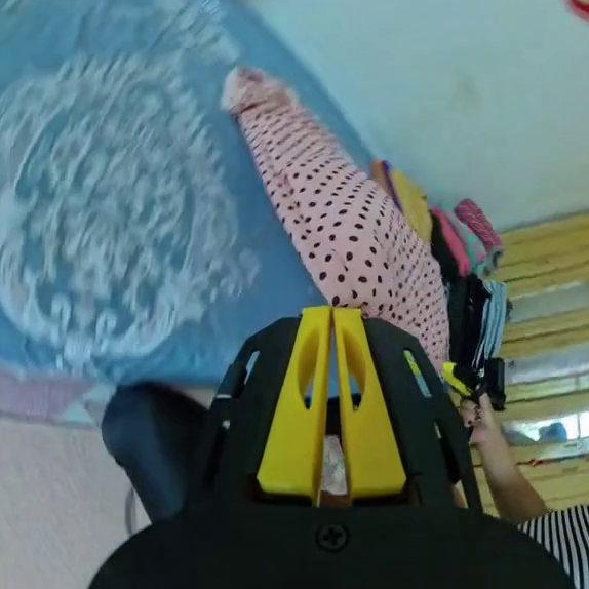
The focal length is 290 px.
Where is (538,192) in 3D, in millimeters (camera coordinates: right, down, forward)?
(1980, -913, 1761)

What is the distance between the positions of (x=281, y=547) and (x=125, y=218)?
49.4 centimetres

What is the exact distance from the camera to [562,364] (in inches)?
65.27

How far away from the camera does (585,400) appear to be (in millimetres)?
1439

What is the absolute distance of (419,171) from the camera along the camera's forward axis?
5.862 feet

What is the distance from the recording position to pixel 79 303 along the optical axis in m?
0.331

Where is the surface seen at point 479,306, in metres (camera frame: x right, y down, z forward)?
(1.170, 0.057, 1.583)

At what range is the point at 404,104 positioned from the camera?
131.9cm

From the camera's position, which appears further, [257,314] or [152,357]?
[257,314]

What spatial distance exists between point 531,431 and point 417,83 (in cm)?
263.3

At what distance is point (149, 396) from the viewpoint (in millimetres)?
414

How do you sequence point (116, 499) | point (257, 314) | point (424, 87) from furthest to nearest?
point (424, 87) → point (116, 499) → point (257, 314)

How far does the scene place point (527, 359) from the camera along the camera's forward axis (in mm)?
1871

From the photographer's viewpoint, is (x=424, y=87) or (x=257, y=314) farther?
(x=424, y=87)

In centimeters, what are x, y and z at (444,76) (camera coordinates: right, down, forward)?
(72.7, -115.9, 112.0)

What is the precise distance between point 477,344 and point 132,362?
1.797 m

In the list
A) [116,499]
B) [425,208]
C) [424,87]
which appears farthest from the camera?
[425,208]

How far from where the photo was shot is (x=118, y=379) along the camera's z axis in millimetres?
411

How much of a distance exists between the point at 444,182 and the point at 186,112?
189.4 cm

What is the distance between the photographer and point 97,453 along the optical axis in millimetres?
831

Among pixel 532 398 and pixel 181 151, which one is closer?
pixel 181 151

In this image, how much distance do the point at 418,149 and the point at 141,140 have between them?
5.531 feet

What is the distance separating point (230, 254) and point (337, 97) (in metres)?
1.262
